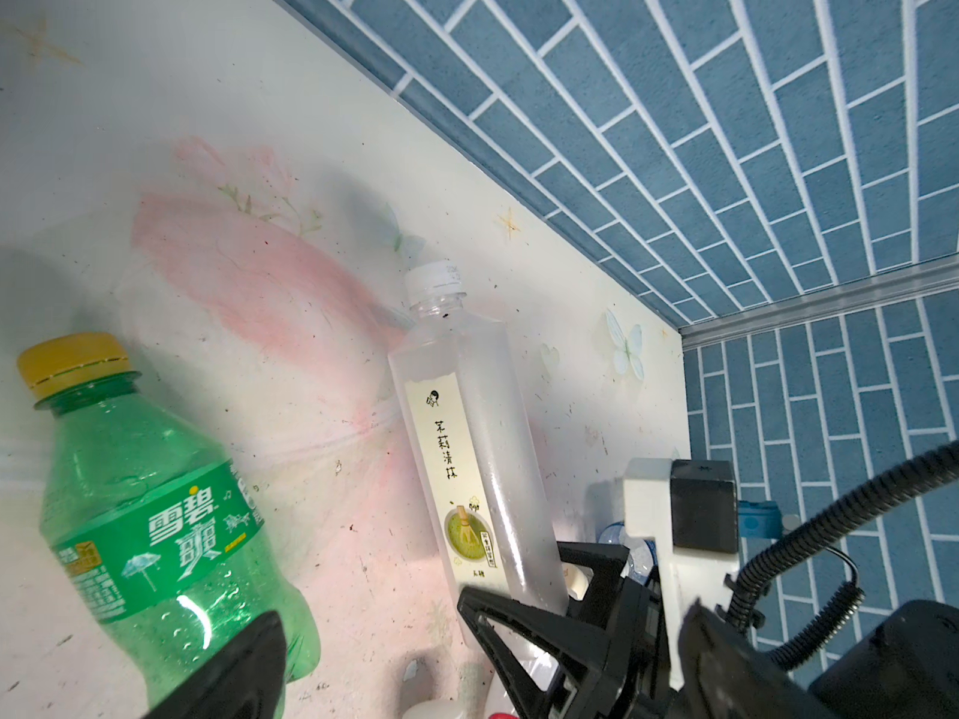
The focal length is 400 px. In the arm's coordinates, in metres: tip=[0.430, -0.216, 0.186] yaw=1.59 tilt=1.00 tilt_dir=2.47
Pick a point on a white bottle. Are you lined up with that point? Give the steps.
White bottle: at (454, 372)
Spot straight below the gripper: (276, 568)
Error right in the picture ≈ 0.056 m
Error up in the picture ≈ 0.083 m
Picture right, in the arm's axes = (cos(yaw), sin(yaw)) = (cos(1.59), sin(1.59)) = (-0.019, 1.000)
Picture up, in the arm's axes = (-sin(yaw), cos(yaw)) = (-1.000, -0.019)
Move = error right × picture right + error up × picture up = 0.056 × (-0.019, 1.000) + 0.083 × (-1.000, -0.019) = (-0.084, 0.054) m
Target = tip + move = (0.430, -0.216) + (-0.084, 0.054) = (0.346, -0.162) m
Distance to move = √((-0.084)² + 0.054²) = 0.100 m
Lined up (within 0.02 m)? 0.100 ≥ 0.02, so no
